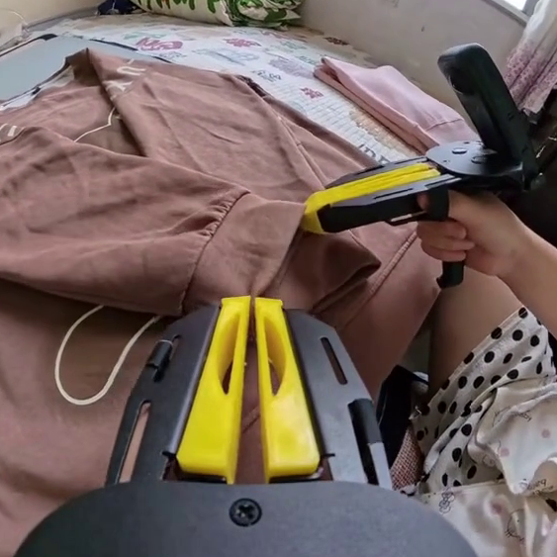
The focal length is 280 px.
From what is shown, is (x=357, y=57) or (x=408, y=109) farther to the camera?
(x=357, y=57)

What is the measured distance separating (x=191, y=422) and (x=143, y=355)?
0.495 feet

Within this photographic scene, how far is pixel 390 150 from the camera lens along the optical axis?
0.514m

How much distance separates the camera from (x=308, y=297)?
0.793 feet

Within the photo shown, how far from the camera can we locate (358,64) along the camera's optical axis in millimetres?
1000

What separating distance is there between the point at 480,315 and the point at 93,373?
0.468 metres

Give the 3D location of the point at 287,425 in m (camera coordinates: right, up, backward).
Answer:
(0.003, -0.039, -0.069)

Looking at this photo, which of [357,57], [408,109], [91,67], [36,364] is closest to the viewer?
[36,364]

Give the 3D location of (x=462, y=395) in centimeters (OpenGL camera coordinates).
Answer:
(25.3, -15.2, -31.2)

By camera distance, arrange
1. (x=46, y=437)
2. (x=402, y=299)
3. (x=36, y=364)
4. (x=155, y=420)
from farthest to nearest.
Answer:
(x=402, y=299)
(x=36, y=364)
(x=46, y=437)
(x=155, y=420)

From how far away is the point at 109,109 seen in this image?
14.20 inches

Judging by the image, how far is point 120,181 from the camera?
26.4 cm

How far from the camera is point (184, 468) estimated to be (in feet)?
0.183

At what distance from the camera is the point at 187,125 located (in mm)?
362

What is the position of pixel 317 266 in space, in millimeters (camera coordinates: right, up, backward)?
(35, 11, -249)

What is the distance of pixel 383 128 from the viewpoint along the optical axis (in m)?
0.577

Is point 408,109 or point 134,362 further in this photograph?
point 408,109

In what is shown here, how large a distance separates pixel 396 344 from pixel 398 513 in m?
0.236

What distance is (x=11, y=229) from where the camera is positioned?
213mm

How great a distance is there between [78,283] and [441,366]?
1.541ft

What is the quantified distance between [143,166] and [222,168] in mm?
94

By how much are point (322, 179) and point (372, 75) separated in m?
0.604

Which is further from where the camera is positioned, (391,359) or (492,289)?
(492,289)
